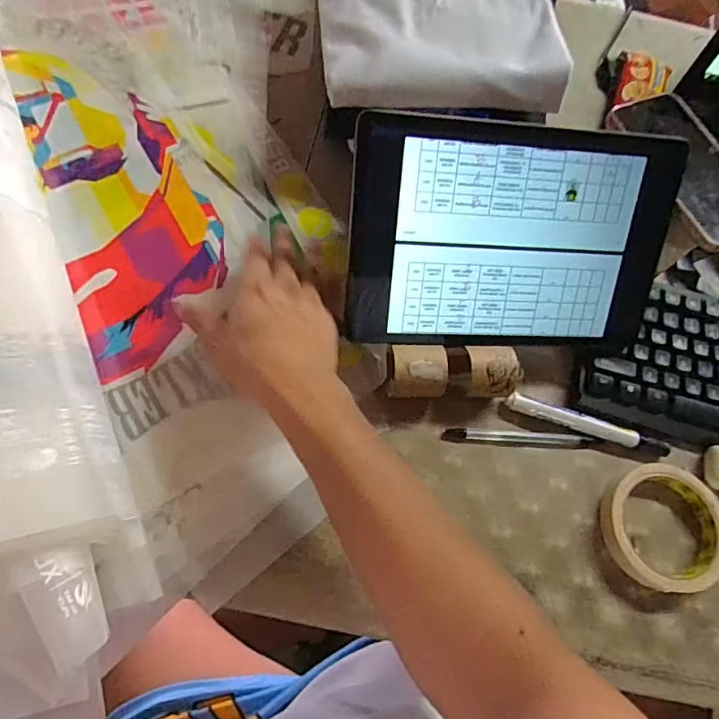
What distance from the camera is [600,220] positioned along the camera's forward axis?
396 mm

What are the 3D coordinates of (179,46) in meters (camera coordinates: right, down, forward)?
(-0.187, -0.325, 0.533)

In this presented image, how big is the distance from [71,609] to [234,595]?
106mm

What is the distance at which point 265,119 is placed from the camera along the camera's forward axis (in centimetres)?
50.7

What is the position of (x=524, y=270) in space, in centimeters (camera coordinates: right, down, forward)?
(12.9, -7.0, 40.1)

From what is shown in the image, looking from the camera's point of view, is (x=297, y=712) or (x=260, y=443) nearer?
(x=260, y=443)

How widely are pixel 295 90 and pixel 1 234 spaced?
32.1cm

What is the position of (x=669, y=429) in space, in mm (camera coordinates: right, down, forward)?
(267, 61, 443)

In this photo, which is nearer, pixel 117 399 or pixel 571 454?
pixel 117 399

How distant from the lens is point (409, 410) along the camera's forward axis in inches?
16.89

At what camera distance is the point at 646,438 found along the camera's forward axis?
1.437 ft

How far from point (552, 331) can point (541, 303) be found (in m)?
0.027

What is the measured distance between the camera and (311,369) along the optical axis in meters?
0.328

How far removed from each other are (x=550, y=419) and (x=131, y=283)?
1.217 feet

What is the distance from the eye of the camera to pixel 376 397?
424 millimetres

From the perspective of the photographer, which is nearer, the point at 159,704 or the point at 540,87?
the point at 540,87

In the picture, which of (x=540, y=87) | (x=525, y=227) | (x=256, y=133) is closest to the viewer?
(x=525, y=227)

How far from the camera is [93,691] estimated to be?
12.93 inches

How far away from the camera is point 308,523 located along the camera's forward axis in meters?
0.382

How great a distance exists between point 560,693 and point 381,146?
0.334 meters

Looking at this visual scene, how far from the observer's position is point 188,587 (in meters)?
0.358

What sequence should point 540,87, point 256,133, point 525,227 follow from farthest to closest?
point 256,133
point 540,87
point 525,227

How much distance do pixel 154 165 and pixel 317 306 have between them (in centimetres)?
22.9
